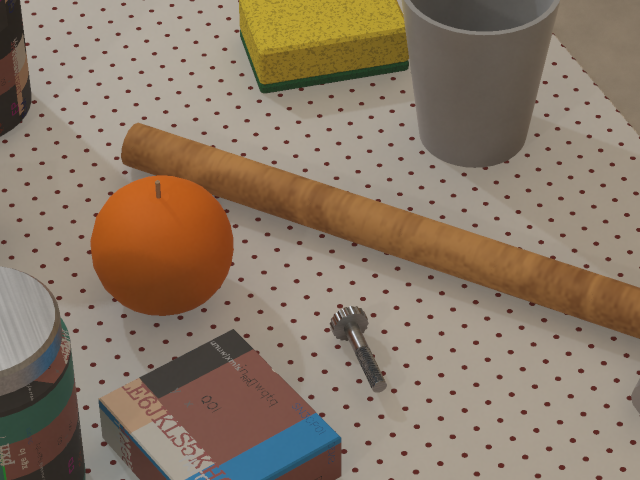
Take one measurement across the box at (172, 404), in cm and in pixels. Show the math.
Physical size ≈ 10.0 cm
Edge pixels: (99, 404), (308, 404)
Size in pixels = 308 − 99 = 209 px
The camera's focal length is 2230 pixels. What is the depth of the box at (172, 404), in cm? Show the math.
Depth = focal length × physical size ÷ size in pixels = 2230 × 10.0 ÷ 209 = 106.7 cm
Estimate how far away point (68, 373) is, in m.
1.000
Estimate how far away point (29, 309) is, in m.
0.992
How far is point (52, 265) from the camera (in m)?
1.178
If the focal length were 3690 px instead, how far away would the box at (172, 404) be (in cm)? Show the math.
Depth = focal length × physical size ÷ size in pixels = 3690 × 10.0 ÷ 209 = 176.6 cm
